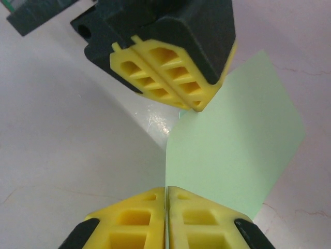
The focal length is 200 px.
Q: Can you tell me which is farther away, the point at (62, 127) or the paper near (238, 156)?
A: The paper near (238, 156) is the farther one.
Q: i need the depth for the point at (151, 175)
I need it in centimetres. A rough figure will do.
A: I'd say 14 centimetres.
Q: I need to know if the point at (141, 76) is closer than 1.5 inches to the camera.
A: no
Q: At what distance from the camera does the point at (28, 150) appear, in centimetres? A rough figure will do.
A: It's about 13 centimetres away.
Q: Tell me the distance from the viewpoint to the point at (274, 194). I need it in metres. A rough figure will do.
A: Around 0.17 metres.
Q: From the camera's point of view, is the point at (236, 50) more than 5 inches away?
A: yes
